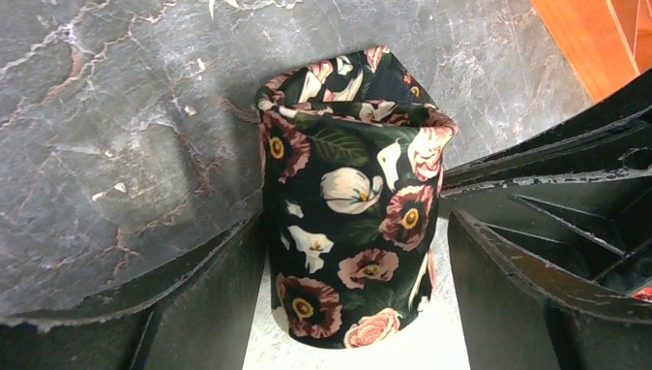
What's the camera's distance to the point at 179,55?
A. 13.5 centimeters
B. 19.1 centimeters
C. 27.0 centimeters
A. 13.5 centimeters
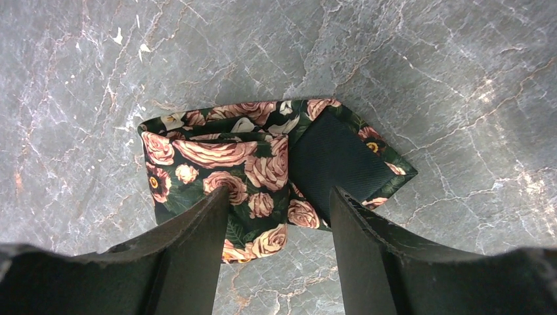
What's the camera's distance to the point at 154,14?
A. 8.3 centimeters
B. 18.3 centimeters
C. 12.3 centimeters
B. 18.3 centimeters
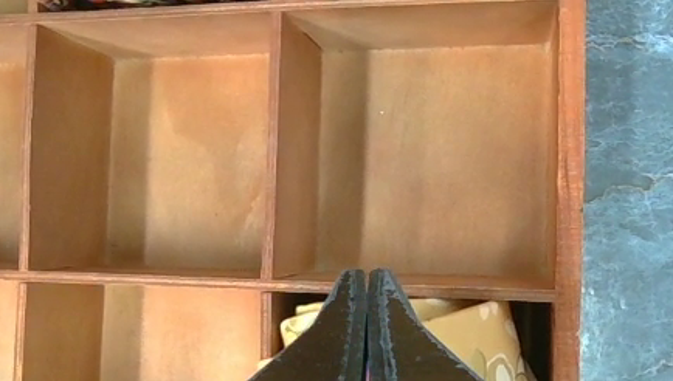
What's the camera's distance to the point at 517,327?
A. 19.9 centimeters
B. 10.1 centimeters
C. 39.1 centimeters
A. 19.9 centimeters
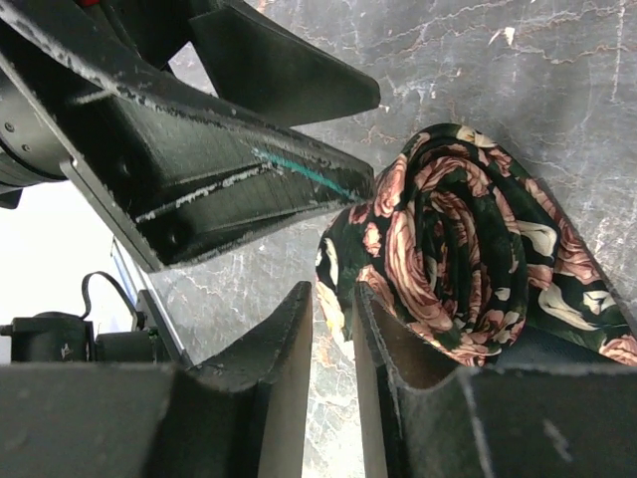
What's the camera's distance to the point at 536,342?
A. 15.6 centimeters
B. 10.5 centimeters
A. 15.6 centimeters
